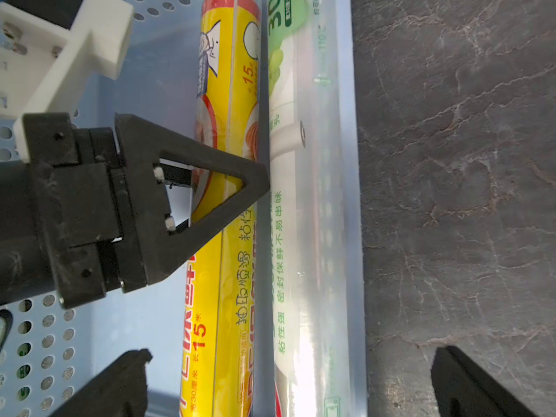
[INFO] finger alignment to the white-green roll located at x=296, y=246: 4 mm to the right / 0 mm up
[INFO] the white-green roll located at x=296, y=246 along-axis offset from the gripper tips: 68 mm
